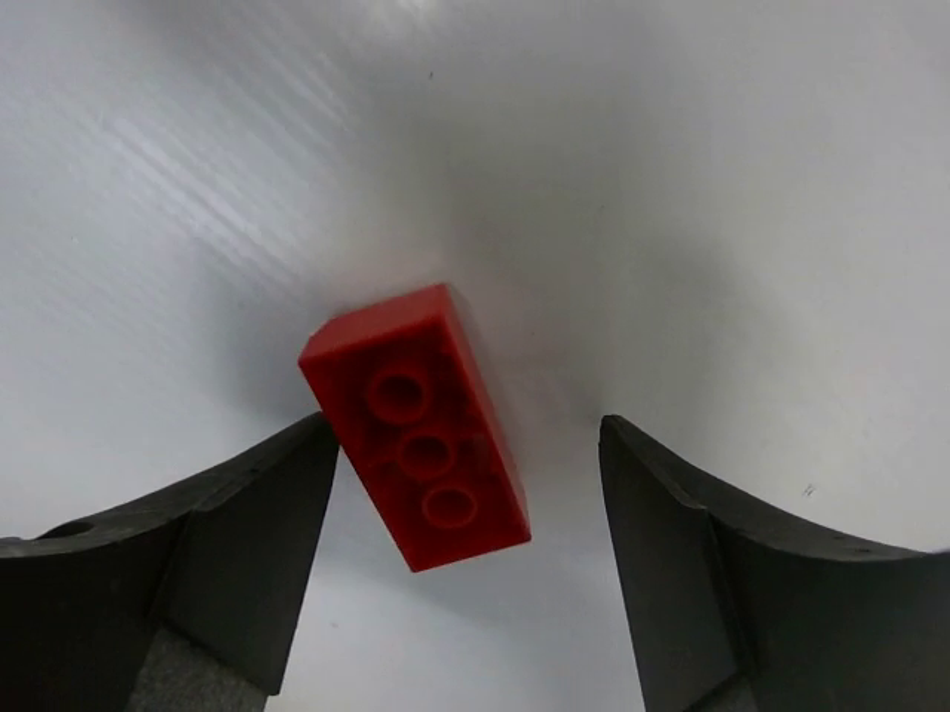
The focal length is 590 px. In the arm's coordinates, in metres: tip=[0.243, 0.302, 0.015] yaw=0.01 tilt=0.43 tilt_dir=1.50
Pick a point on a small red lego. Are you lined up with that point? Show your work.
Small red lego: pixel (391, 371)
Spot straight below the gripper: (465, 426)
Gap right in the picture: about -0.014 m
Gap up in the picture: about 0.028 m
Picture right, in the arm's axes = (cos(yaw), sin(yaw)) = (cos(0.01), sin(0.01)) = (1.000, 0.010)
Picture up, in the arm's axes = (-sin(yaw), cos(yaw)) = (-0.010, 1.000)
Move = gap right * picture right + gap up * picture up = -0.014 * (1.000, 0.010) + 0.028 * (-0.010, 1.000) = (-0.014, 0.028) m
New position = tip + move = (0.243, 0.302) + (-0.014, 0.028) = (0.229, 0.330) m
Length of the move = sqrt((-0.014)^2 + 0.028^2) = 0.031 m
Lined up (within 0.02 m)? 0.031 >= 0.02, so no
